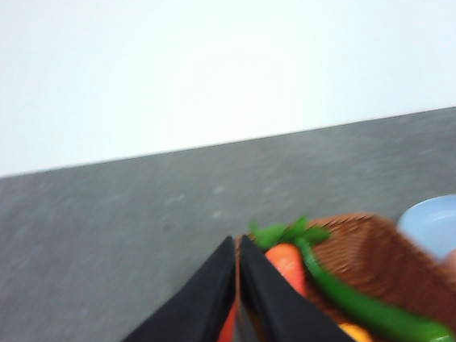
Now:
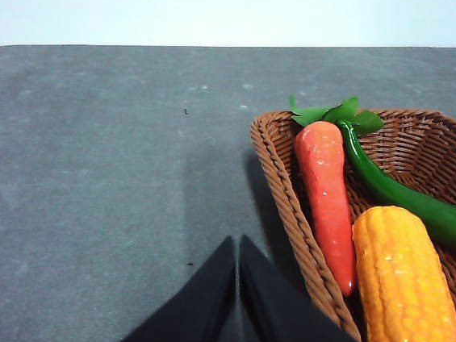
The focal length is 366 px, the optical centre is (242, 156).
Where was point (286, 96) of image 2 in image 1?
[253, 196]
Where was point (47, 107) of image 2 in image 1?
[42, 245]
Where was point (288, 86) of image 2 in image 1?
[254, 184]
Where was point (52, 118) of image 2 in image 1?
[48, 257]
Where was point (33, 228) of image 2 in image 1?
out of view
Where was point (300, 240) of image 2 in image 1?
out of view
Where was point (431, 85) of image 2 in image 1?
[376, 163]
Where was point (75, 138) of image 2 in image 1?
[71, 276]
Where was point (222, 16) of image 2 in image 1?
[189, 123]
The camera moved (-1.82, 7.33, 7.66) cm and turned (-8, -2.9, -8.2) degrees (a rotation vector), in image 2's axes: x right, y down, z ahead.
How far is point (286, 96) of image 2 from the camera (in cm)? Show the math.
In image 1: (253, 196)
Lens distortion: small
Corrected for the turn = (253, 196) rotated by (8, 2.9, 8.2) degrees = (269, 147)
Disparity in y = 147 − 96 = 51 px
Pixels from centre = 147 − 156 = -9 px
Depth = (focal length × move down − pixels from centre × move ahead) / disparity = (366 × 7.33 − (-9) × 7.66) / 51 = (2682.78 − (-68.94)) / 51 = 2751.72 / 51 = 54.0 cm
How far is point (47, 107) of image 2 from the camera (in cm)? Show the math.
In image 1: (42, 245)
Lens distortion: small
Corrected for the turn = (42, 245) rotated by (8, 2.9, 8.2) degrees = (62, 164)
Disparity in y = 164 − 107 = 57 px
Pixels from centre = 164 − 156 = 8 px
Depth = (focal length × move down − pixels from centre × move ahead) / disparity = (366 × 7.33 − 8 × 7.66) / 57 = (2682.78 − 61.28) / 57 = 2621.5 / 57 = 46.0 cm
